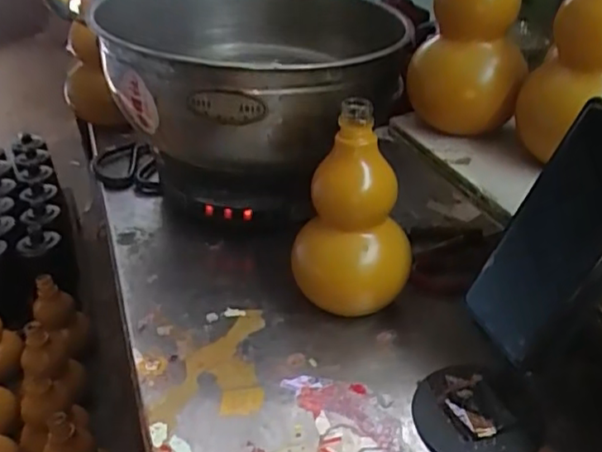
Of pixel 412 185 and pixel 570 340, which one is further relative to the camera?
pixel 412 185

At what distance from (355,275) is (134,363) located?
0.608 feet

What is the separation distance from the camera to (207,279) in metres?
0.58

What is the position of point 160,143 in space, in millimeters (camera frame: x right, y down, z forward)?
(-133, -78, 613)

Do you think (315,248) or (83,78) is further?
(83,78)

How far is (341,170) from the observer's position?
493mm

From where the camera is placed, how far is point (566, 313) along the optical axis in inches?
14.54

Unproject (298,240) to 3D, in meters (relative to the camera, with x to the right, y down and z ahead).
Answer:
(-0.001, 0.013, 0.541)

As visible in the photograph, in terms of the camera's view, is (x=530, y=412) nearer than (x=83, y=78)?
Yes

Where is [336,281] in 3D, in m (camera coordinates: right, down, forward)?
(0.030, 0.046, 0.527)

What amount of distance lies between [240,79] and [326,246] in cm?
15.2

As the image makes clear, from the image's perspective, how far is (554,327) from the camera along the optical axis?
1.222ft

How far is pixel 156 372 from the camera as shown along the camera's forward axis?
482mm

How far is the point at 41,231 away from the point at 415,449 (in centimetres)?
96.2

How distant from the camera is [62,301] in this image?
1.12m

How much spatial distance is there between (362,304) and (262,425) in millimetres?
148

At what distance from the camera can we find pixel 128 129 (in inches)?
28.20

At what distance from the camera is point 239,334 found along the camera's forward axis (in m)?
0.52

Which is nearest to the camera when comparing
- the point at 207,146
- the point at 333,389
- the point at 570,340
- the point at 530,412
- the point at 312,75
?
the point at 570,340

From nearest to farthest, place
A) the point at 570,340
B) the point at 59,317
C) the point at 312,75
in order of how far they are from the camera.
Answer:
1. the point at 570,340
2. the point at 312,75
3. the point at 59,317

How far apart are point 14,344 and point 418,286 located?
0.81 metres

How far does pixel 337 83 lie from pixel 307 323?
0.682ft

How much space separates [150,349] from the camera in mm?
499
